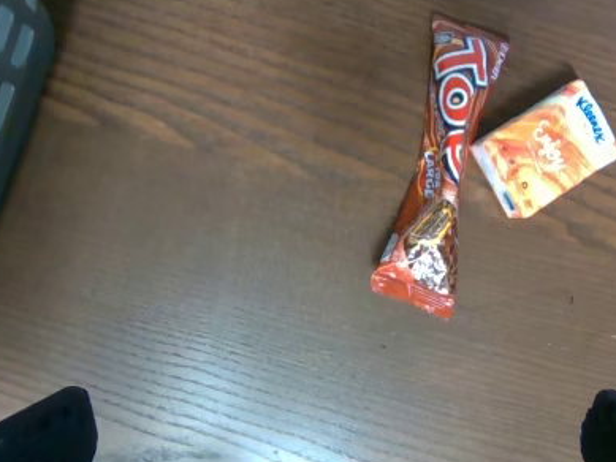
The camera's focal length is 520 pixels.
What's the distance from my viewpoint to the point at (309, 424)?
[1] 16.0cm
[2] 32.4cm
Answer: [2]
What distance separates the point at (406, 298) from the camera?
[1] 127.6cm
[2] 30.5cm
[3] 62.4cm
[4] 14.9cm
Answer: [2]
the point at (76, 448) vs the point at (65, 179), which is further away
[1] the point at (65, 179)
[2] the point at (76, 448)
Answer: [1]
Depth of the point at (26, 315) from the viewer?
[1] 32.7cm
[2] 16.0cm
[3] 46.8cm
[4] 22.9cm
Answer: [1]
So is the point at (73, 222) further from the camera than 50cm, would you say?
[1] No
[2] Yes
Answer: [1]
